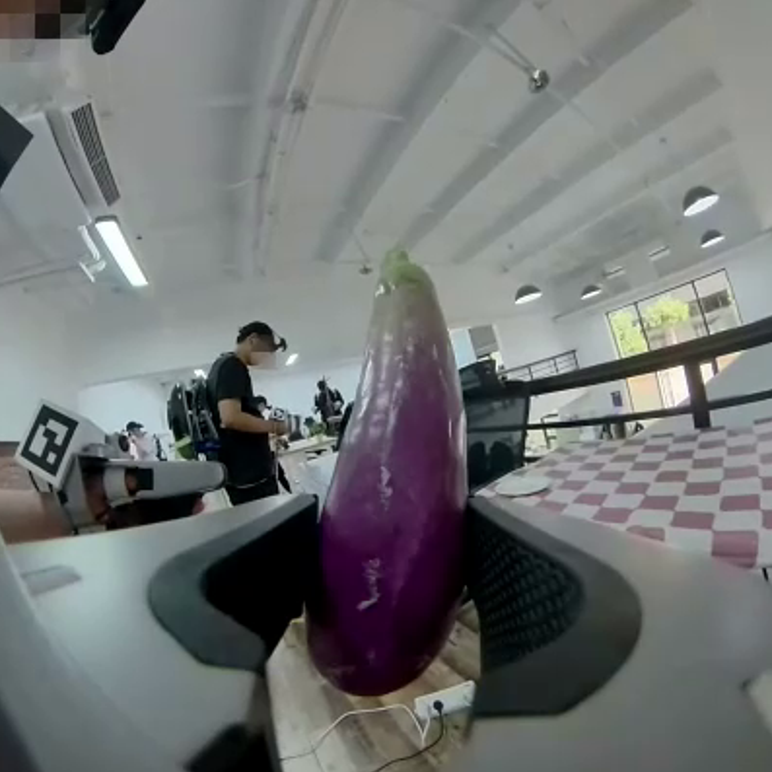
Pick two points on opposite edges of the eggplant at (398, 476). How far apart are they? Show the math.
Physical span ~ 4.1 cm
Endpoints: (334, 470), (468, 484)
Span in pixels = sqrt((468 - 334)**2 + (484 - 470)**2) = 135 px
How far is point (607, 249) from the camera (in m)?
4.97
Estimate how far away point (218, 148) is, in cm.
212.7
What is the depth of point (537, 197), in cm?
408.4
